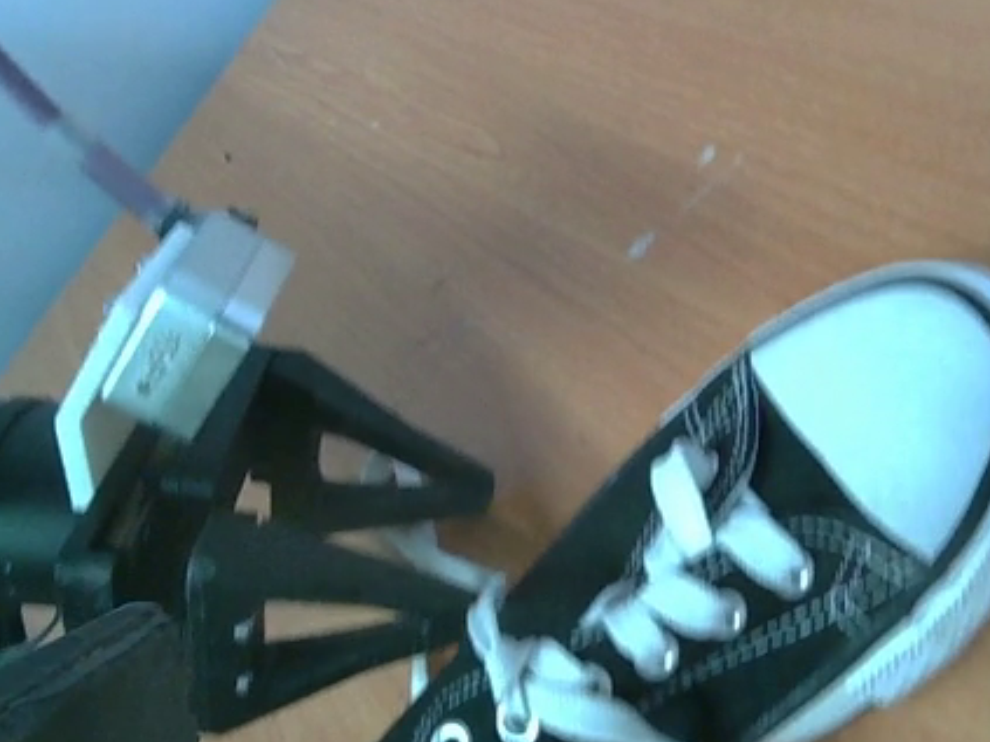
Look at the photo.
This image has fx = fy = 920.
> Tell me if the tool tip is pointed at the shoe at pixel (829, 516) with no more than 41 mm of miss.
No
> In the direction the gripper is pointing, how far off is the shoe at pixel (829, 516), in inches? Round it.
Approximately 3 in.
